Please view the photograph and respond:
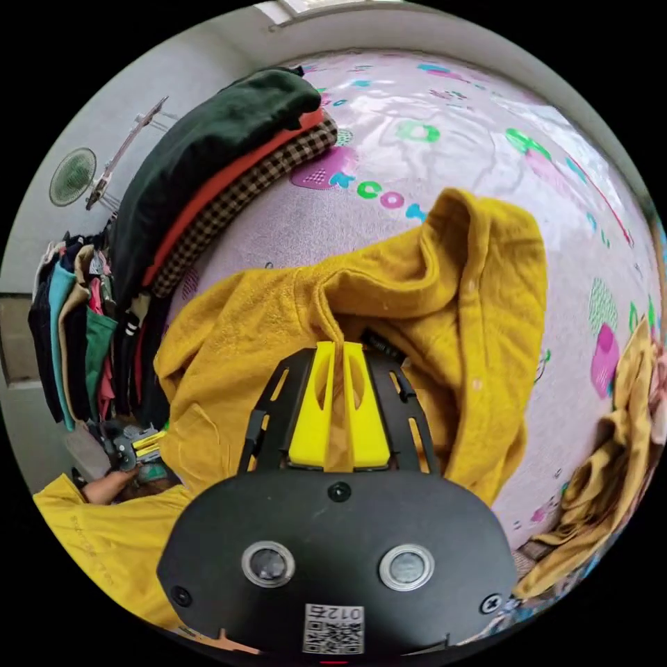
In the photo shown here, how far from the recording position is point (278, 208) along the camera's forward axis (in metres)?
0.306

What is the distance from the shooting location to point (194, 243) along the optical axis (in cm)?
31.9

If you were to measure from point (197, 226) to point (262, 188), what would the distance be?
0.492ft

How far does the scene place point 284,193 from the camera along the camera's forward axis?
0.305m

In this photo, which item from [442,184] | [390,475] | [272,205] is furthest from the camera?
[272,205]

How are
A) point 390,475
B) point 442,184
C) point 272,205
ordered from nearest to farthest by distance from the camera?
point 390,475 < point 442,184 < point 272,205

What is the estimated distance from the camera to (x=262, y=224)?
0.314m

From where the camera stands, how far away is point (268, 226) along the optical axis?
0.310m

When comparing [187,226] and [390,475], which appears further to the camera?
[187,226]

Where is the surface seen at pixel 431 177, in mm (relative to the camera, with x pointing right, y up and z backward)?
(164, 269, -230)

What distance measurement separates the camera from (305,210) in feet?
0.954

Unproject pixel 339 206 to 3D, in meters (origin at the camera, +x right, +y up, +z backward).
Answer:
(0.011, 0.218, -0.274)

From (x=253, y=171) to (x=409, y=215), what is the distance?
28.2cm

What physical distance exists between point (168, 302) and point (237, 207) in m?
0.308

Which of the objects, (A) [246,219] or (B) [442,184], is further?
(A) [246,219]

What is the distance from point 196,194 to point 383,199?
31.9 cm

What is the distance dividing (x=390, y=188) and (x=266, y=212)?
0.756ft

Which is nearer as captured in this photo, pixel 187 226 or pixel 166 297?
pixel 187 226

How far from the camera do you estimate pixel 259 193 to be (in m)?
0.320

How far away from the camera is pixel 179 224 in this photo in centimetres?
26.0

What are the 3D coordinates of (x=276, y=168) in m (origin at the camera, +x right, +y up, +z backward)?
(-0.104, 0.314, -0.266)

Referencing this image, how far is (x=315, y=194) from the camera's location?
287 mm

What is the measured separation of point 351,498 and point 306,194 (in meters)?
0.397
